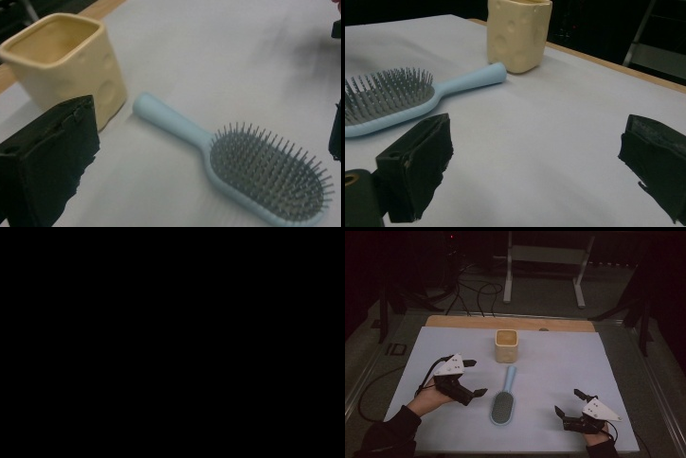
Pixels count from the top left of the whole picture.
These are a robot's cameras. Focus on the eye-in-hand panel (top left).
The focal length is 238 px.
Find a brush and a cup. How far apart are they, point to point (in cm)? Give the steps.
Brush: at (264, 178), depth ~ 21.1 cm
Cup: at (62, 63), depth ~ 20.5 cm
Difference across the image ~ 20.5 cm
Depth difference = 21.1 - 20.5 = 0.6 cm
Straight-line distance = sqrt(difference across the image**2 + depth difference**2) = sqrt(20.5**2 + 0.6**2) = 20.5 cm
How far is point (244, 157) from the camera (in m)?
0.225
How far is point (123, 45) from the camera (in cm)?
40.5
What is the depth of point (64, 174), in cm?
6.8
